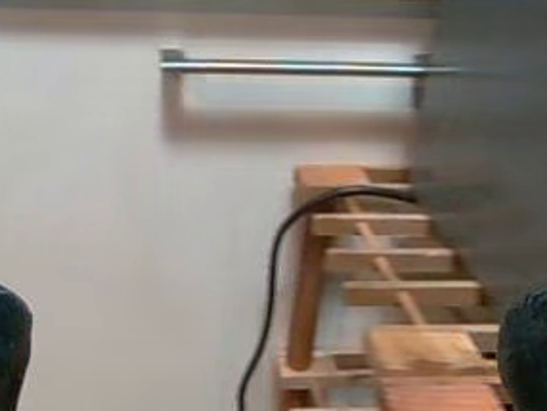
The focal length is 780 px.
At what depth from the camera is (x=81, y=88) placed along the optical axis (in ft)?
1.79

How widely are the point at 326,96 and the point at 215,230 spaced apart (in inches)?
5.34

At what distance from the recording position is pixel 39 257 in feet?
1.97

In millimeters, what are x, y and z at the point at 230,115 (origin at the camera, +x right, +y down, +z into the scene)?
(-33, -65, 570)

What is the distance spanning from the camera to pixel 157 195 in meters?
0.59

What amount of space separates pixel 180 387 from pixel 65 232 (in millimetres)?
185

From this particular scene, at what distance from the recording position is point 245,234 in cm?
61.7

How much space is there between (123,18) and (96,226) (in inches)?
6.41

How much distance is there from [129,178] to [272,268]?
0.449 feet

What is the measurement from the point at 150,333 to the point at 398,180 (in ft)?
0.80

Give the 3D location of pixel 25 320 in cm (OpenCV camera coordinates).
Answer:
(-3.3, 1.5, 9.9)

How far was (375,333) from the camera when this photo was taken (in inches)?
16.23

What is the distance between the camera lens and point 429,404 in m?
0.37

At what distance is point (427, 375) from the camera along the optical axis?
1.264 feet

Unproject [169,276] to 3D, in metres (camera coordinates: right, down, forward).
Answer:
(-0.086, 0.059, 0.623)

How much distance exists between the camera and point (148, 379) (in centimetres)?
67.1

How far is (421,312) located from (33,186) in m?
0.30

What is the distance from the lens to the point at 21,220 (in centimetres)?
58.5
